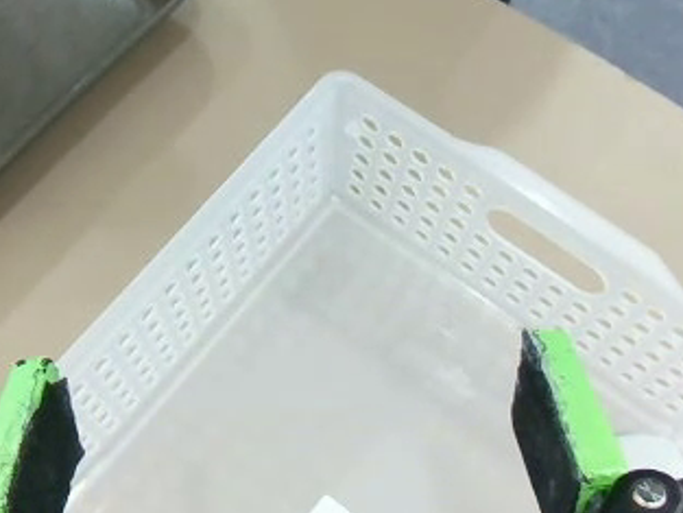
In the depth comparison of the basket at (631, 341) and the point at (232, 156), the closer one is the basket at (631, 341).
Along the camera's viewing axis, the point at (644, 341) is 0.305 m out.
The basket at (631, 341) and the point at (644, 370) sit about 0.018 m from each other.
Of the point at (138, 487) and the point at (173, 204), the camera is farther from the point at (173, 204).
